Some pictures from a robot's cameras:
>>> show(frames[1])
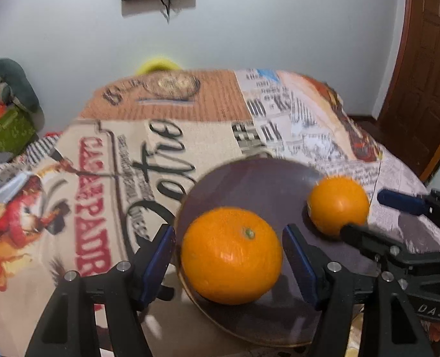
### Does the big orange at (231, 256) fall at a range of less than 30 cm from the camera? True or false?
True.

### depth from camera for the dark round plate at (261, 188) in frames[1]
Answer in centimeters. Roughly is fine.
20 cm.

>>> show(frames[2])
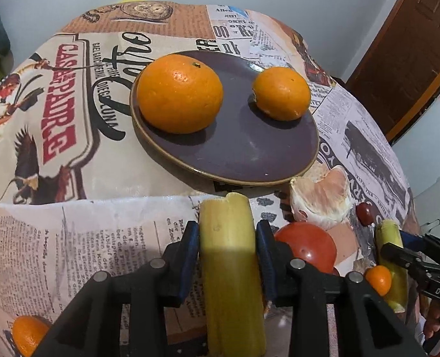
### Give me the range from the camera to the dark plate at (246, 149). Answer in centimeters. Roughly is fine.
17 cm.

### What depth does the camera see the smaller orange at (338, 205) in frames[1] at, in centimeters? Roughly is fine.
14 cm.

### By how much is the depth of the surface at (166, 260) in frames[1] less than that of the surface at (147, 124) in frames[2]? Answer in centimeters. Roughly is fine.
4 cm.

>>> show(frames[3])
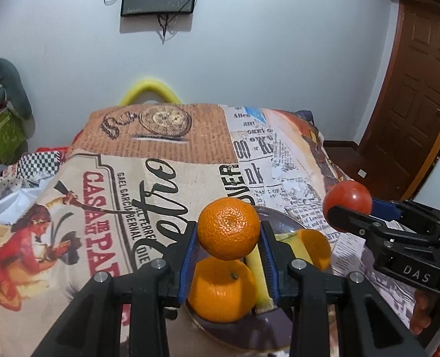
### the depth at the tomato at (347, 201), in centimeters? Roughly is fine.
14 cm.

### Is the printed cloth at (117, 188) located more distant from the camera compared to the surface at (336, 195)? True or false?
True.

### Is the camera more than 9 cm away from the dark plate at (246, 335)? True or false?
True.

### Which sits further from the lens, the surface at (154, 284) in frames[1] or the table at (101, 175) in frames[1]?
The table at (101, 175) in frames[1].

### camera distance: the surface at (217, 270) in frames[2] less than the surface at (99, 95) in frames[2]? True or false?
True.

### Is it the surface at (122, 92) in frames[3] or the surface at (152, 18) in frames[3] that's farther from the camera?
The surface at (122, 92) in frames[3].

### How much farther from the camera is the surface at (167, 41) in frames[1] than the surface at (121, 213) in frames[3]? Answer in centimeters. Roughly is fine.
63 cm.

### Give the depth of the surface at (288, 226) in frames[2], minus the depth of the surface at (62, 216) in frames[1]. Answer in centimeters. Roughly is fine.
-4 cm.

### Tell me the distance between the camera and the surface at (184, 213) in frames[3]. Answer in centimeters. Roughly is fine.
29 cm.

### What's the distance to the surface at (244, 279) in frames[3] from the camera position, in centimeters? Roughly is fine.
16 cm.

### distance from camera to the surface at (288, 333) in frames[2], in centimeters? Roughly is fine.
10 cm.

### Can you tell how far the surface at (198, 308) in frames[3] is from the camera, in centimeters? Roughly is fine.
14 cm.

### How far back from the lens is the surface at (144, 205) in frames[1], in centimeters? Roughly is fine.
19 cm.

